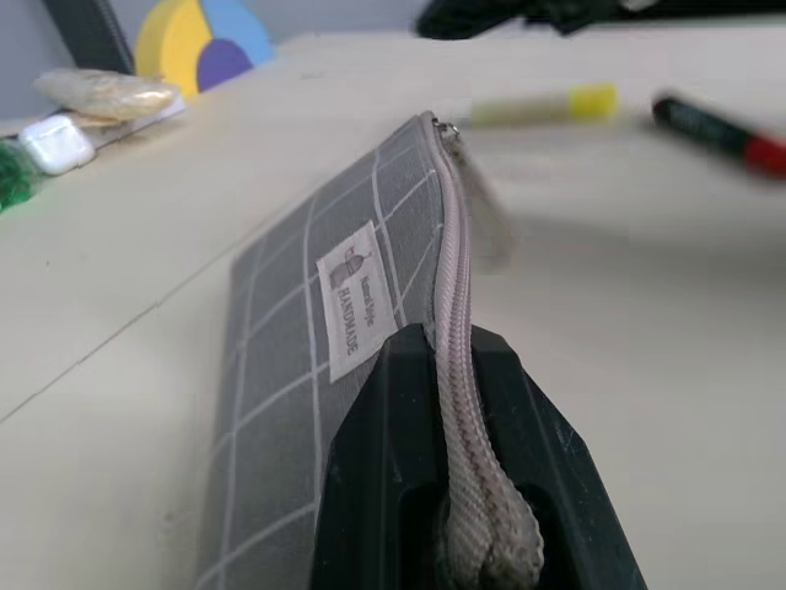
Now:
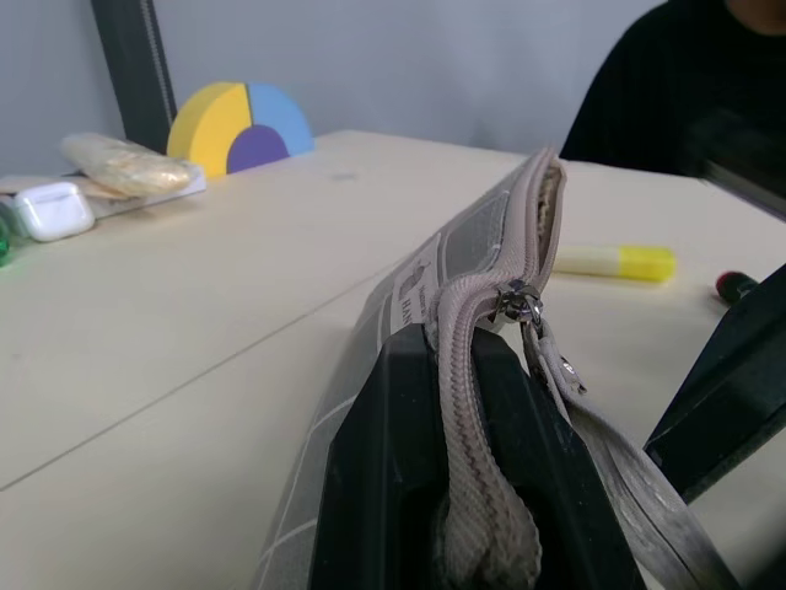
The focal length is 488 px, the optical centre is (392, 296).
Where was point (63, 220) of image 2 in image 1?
[67, 152]
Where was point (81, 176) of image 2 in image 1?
[66, 111]
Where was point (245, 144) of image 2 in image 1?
[209, 60]
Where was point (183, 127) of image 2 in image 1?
[148, 47]
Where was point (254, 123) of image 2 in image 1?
[215, 37]
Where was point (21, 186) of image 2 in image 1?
[18, 127]
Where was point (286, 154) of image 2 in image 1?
[250, 65]
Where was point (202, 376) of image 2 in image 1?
[241, 242]
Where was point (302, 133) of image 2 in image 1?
[262, 42]
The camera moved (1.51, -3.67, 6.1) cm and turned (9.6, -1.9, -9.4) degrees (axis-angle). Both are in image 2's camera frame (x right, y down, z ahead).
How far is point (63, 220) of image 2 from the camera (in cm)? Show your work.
Match in image 1: (67, 152)
Lens distortion: small
Without the rotation = (67, 152) rotated by (-9.6, 1.9, 9.4) degrees = (122, 193)
Shift in x = 122 - 63 = 59 px
Pixels from centre = 122 - 392 = -270 px
Depth = (focal length * move right - pixels from centre * move ahead) / shift = (488 * 1.51 - (-270) * 6.1) / 59 = (736.88 - (-1647)) / 59 = 2383.88 / 59 = 40.4 cm
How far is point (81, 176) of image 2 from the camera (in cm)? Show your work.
Match in image 1: (66, 111)
Lens distortion: small
Without the rotation = (66, 111) rotated by (-9.6, 1.9, 9.4) degrees = (131, 157)
Shift in x = 131 - 81 = 50 px
Pixels from centre = 131 - 392 = -261 px
Depth = (focal length * move right - pixels from centre * move ahead) / shift = (488 * 1.51 - (-261) * 6.1) / 50 = (736.88 - (-1592.1)) / 50 = 2328.98 / 50 = 46.6 cm
